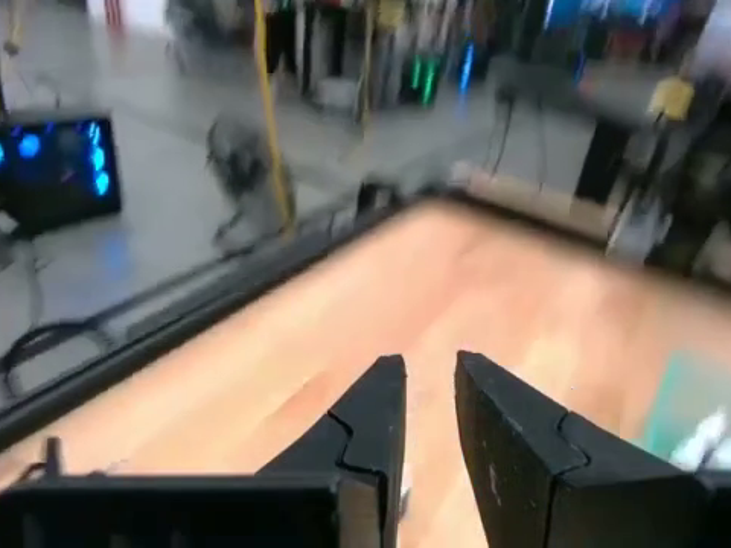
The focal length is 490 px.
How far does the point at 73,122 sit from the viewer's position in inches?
86.81

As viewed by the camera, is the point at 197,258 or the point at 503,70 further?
the point at 197,258

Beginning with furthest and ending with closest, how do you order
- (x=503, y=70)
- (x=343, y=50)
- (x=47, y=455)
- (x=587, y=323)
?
1. (x=343, y=50)
2. (x=503, y=70)
3. (x=587, y=323)
4. (x=47, y=455)

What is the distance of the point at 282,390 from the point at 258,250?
6.421 feet

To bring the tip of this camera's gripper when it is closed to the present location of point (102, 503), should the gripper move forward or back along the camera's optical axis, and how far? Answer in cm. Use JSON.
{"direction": "back", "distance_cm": 7.4}

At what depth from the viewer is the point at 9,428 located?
1.079 ft

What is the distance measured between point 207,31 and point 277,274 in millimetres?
4766

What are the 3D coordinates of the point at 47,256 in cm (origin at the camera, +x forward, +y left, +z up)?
(206.4, 131.2, 7.2)

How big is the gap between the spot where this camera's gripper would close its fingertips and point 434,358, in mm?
355

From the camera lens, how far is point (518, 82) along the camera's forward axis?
1158 millimetres

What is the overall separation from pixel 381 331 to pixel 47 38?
469.0cm

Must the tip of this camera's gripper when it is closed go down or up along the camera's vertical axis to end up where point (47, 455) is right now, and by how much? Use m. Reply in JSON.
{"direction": "down", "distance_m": 0.097}

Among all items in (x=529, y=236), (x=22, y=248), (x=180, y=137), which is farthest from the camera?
(x=180, y=137)

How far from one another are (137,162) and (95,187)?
746 mm

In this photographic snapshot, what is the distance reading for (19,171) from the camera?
211.4 centimetres

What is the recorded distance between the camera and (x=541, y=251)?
2.206 ft

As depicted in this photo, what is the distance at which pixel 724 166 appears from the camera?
452mm

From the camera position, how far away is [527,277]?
23.96 inches

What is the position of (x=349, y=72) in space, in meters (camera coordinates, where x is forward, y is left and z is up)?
(4.151, 0.131, 1.691)

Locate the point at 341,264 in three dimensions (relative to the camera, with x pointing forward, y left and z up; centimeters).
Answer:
(58.4, 2.7, 1.1)

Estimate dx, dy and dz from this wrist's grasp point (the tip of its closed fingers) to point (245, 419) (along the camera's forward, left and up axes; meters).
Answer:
(0.262, 0.103, -0.089)

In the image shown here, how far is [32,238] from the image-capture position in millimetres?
2170

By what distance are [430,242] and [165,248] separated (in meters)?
1.834

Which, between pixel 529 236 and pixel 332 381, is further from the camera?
pixel 529 236

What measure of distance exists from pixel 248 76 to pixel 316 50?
110.5 cm

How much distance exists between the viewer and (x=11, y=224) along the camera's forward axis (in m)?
2.181

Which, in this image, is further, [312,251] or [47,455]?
[312,251]
